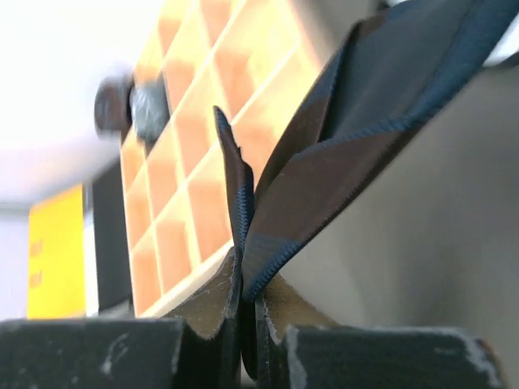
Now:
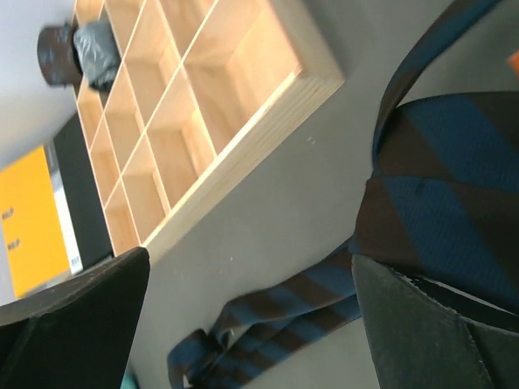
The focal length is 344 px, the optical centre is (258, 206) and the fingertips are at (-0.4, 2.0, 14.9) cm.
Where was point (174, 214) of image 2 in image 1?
[205, 270]
